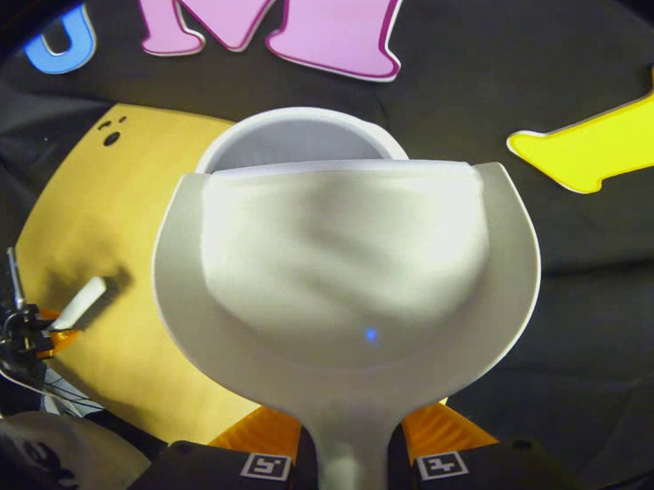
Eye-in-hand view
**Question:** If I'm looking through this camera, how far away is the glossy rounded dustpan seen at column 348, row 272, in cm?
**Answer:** 16.4 centimetres

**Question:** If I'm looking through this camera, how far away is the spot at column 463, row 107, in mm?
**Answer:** 264 millimetres

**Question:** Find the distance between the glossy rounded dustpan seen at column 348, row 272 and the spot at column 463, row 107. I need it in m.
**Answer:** 0.263 metres

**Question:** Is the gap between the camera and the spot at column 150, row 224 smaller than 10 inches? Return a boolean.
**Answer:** false

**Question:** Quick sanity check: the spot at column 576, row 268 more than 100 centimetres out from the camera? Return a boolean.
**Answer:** false

